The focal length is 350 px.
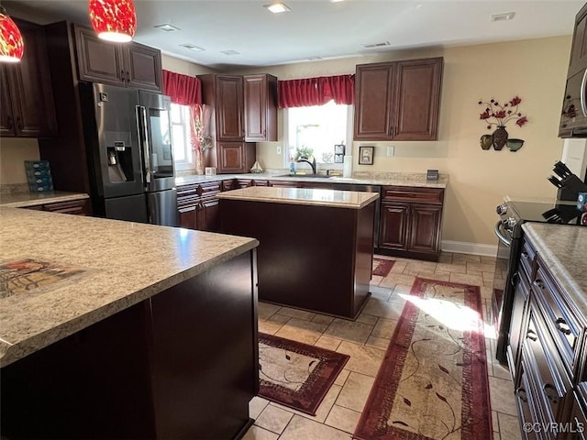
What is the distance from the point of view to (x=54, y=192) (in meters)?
3.10

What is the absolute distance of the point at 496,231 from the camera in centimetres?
228

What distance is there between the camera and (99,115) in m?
2.98

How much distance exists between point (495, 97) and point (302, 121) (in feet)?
7.83

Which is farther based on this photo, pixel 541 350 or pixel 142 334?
pixel 541 350

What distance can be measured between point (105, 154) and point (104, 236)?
1856 millimetres

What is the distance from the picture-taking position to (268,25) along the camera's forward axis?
328cm

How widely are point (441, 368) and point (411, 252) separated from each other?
2089 millimetres

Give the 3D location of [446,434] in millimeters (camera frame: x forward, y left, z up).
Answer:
(1586, -693, -972)

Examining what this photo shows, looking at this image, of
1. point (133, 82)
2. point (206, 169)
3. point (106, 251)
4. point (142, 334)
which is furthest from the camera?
point (206, 169)

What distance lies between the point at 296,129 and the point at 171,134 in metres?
1.91

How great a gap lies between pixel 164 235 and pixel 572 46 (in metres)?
2.68

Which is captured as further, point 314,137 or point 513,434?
point 314,137

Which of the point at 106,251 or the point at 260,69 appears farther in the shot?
the point at 260,69

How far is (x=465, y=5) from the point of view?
281 centimetres

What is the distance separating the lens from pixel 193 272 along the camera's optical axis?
3.78 ft

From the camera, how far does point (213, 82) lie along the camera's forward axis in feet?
15.5

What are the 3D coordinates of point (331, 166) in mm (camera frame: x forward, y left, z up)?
(4863, -530, 747)

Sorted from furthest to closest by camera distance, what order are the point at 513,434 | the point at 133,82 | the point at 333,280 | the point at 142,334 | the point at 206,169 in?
the point at 206,169, the point at 133,82, the point at 333,280, the point at 513,434, the point at 142,334

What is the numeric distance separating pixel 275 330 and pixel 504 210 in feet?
5.83

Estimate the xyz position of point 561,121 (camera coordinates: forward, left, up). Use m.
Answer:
(2.29, -1.75, 0.64)

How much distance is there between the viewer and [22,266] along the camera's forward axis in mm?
1151

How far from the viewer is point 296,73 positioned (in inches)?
189
